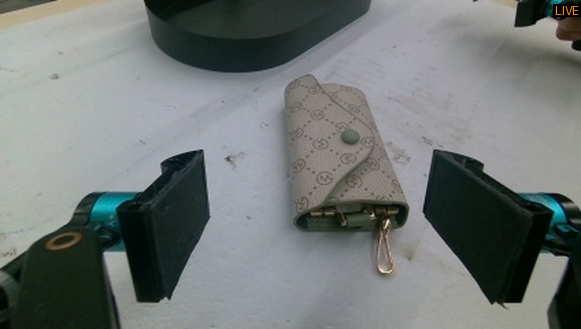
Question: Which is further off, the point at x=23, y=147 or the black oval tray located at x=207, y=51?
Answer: The black oval tray located at x=207, y=51

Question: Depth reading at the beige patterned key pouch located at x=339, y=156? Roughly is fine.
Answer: 16 cm

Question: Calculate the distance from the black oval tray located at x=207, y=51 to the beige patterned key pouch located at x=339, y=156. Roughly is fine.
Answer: 15 cm

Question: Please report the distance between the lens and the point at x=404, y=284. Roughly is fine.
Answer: 15 cm

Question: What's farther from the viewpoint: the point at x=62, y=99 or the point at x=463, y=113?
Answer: The point at x=463, y=113

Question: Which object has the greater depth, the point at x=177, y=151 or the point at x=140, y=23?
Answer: The point at x=140, y=23

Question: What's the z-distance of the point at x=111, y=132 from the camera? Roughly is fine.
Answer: 19 cm

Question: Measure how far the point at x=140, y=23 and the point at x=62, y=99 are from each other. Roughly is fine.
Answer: 12 cm

